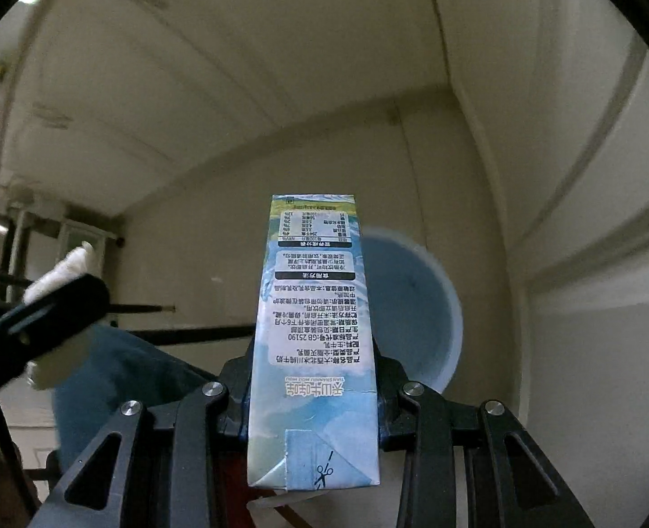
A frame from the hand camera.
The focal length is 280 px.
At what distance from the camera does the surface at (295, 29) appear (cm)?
35.0 centimetres.
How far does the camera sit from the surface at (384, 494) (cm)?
The surface at (384, 494) sits about 43.3 centimetres away.
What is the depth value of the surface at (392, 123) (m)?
Approximately 0.596 metres.
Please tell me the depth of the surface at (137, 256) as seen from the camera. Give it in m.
0.915 metres from the camera.
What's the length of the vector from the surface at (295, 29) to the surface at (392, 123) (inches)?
About 13.0 inches.
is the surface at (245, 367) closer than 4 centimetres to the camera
No
